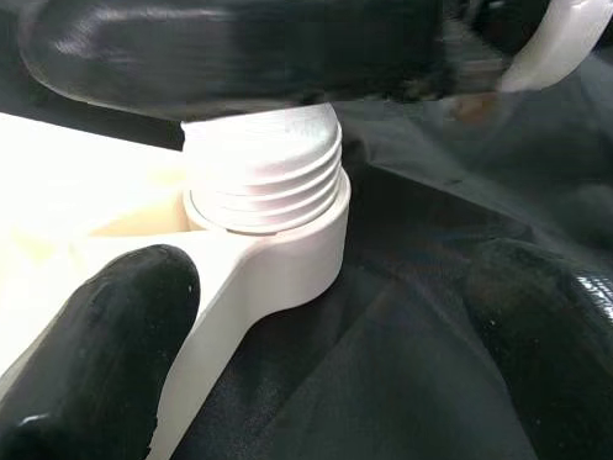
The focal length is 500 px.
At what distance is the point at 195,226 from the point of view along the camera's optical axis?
0.14m

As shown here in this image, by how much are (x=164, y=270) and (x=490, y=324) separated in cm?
5.8

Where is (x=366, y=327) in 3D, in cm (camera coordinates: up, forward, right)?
(-3.0, 15.6, 1.9)

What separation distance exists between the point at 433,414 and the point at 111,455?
0.09 meters

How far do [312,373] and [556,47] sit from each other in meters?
0.10

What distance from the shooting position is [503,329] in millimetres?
86

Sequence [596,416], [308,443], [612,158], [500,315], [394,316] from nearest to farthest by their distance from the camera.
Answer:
[596,416] < [500,315] < [308,443] < [394,316] < [612,158]

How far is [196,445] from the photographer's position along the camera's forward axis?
12.9 cm

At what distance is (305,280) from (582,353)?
94mm

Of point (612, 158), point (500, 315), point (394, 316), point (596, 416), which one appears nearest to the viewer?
point (596, 416)

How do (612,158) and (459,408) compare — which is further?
(612,158)

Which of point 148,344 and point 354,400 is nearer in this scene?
point 148,344

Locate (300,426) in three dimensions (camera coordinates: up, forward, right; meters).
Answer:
(-0.051, 0.131, -0.002)

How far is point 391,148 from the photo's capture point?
0.23 metres

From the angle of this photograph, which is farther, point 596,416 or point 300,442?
point 300,442

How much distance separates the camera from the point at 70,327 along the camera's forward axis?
0.07 meters

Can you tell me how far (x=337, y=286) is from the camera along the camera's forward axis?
170 mm

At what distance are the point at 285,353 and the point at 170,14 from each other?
0.10 meters

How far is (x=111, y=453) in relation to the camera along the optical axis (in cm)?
6.3

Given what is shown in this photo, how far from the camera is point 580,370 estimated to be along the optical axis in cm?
6.7

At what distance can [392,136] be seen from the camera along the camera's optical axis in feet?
0.77

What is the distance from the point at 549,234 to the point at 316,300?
9.2cm

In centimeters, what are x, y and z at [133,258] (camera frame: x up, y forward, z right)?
(-0.5, 8.5, -2.9)
